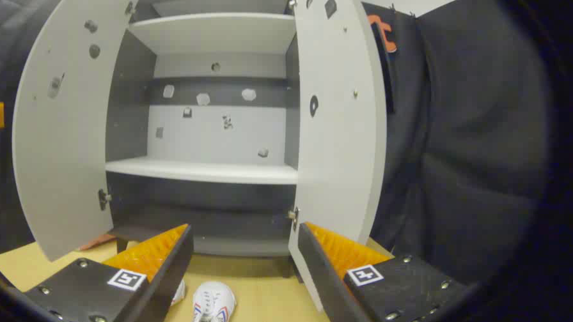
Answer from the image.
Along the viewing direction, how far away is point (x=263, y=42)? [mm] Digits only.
566
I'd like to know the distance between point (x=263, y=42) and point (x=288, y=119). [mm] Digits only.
305
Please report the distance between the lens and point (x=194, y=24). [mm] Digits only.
405
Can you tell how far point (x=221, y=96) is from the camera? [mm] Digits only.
663
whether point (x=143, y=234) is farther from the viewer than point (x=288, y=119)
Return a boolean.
false
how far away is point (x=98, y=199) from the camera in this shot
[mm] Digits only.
318
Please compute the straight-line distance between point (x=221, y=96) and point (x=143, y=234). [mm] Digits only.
566
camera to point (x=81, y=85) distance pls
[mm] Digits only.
217
